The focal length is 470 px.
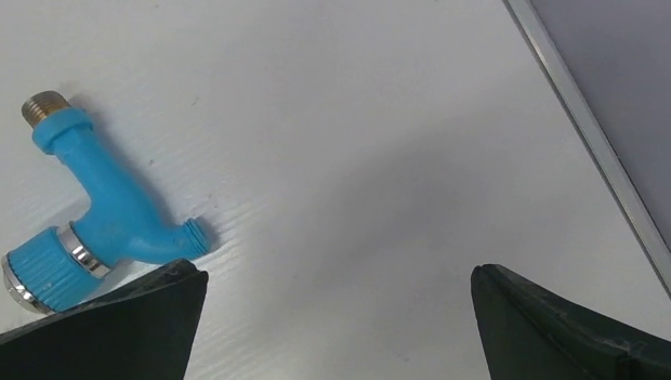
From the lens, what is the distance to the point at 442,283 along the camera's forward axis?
0.256 m

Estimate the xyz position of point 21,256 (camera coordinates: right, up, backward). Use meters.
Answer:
(-0.141, -0.030, -0.210)

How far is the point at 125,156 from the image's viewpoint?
0.819ft

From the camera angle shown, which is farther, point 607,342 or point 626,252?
point 626,252

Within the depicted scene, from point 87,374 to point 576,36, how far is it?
0.294m

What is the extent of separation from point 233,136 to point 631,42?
8.57 inches

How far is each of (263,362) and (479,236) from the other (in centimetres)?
13.7

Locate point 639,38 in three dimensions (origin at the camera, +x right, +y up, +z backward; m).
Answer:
(0.157, 0.078, -0.240)

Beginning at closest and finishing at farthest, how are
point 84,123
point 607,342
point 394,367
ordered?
point 607,342 < point 84,123 < point 394,367

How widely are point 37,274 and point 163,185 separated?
7.2 centimetres

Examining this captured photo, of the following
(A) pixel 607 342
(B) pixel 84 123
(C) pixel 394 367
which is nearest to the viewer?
(A) pixel 607 342

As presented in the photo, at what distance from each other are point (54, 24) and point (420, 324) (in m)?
0.254

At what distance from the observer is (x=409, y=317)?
254 mm

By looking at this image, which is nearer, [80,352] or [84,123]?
[80,352]

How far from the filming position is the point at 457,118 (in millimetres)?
264

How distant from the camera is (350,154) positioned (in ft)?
0.847

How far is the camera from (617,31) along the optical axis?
9.81 inches

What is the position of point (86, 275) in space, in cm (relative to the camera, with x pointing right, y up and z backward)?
(-11.6, -4.0, -21.7)

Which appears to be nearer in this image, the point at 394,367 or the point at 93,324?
the point at 93,324

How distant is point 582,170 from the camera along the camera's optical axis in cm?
26.7

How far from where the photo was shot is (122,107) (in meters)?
0.252

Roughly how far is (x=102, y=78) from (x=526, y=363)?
244mm

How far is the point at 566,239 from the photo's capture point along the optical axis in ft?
0.861
